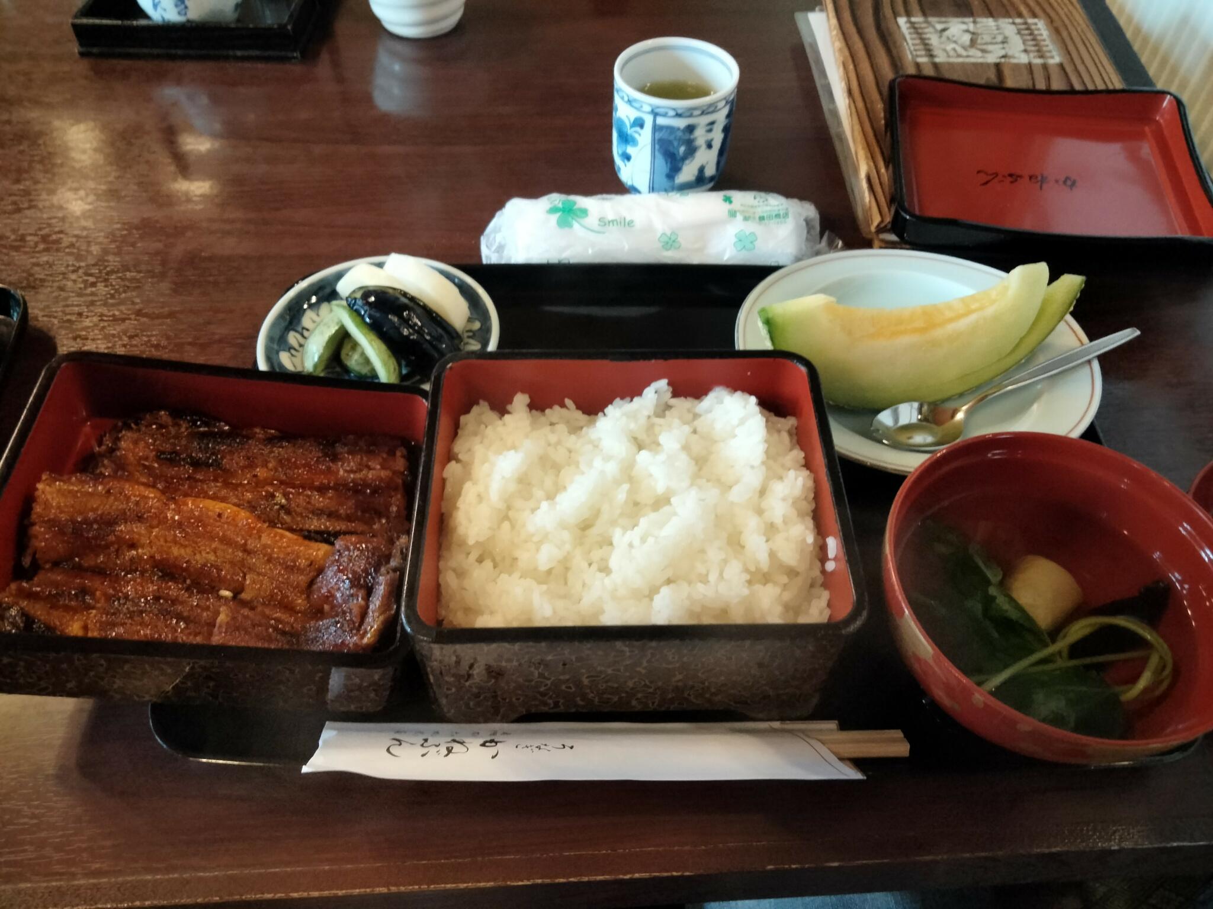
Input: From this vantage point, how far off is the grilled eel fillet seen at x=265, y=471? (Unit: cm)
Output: 39.1 centimetres
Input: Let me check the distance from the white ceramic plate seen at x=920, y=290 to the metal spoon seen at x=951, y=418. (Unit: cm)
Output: 8.4 centimetres
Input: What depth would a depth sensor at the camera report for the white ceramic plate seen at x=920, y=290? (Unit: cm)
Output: 49.3 centimetres
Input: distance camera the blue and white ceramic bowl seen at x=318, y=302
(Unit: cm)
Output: 46.7 centimetres
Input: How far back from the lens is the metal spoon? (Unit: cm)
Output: 43.6 centimetres
